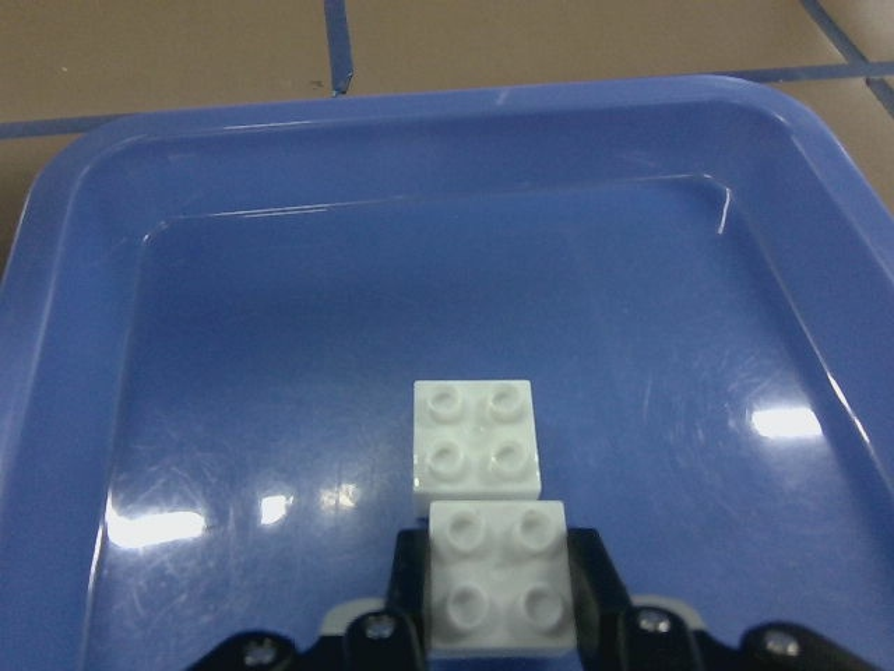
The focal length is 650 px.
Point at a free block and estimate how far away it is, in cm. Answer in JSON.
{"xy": [475, 438], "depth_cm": 16.7}
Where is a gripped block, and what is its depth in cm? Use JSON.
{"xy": [499, 579], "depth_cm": 14.2}
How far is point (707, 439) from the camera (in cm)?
18.9
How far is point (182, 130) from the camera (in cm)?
21.5
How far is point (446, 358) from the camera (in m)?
0.203
